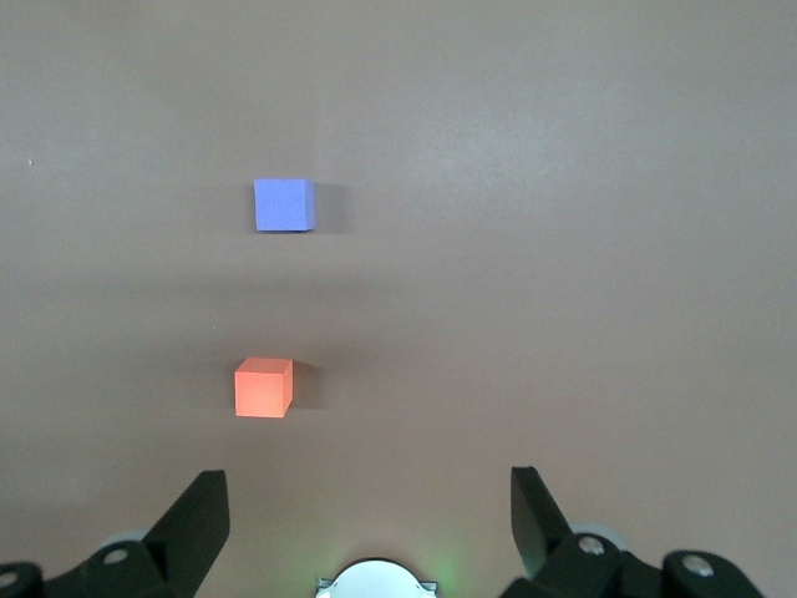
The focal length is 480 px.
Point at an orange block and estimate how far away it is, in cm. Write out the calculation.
Pixel: (264, 388)
Edge pixels: (234, 388), (293, 388)
Size in the image = 293 − 234 = 59 px
Actual size ≈ 7.4 cm
Depth = focal length × actual size / size in the image = 480 × 7.4 / 59 = 60.2 cm
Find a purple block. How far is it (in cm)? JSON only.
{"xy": [283, 206], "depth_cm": 56.8}
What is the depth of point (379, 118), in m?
0.603
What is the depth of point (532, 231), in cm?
63.0
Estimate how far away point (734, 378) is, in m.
0.667
